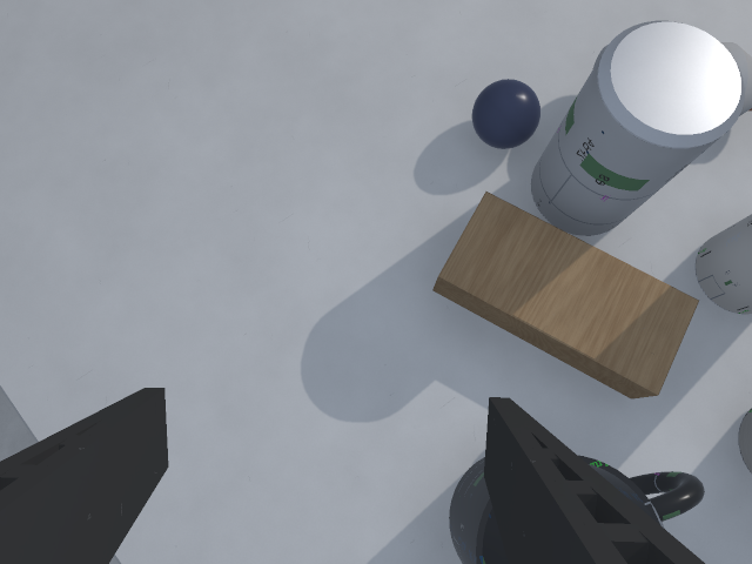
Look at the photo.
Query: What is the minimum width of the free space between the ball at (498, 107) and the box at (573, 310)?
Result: About 0.040 m
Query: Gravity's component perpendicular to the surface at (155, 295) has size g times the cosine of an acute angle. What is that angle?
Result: About 0 deg
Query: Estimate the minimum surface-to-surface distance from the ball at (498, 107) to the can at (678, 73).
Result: About 0.012 m
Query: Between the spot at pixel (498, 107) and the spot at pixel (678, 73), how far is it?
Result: About 0.108 m
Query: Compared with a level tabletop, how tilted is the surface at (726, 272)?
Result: About 90 deg
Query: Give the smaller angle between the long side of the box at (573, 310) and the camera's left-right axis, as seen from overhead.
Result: About 30 deg
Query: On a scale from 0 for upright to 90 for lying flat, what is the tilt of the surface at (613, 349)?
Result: About 90 deg
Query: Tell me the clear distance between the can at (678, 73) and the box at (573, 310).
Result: About 0.015 m
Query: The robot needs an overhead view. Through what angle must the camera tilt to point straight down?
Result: About 15 deg
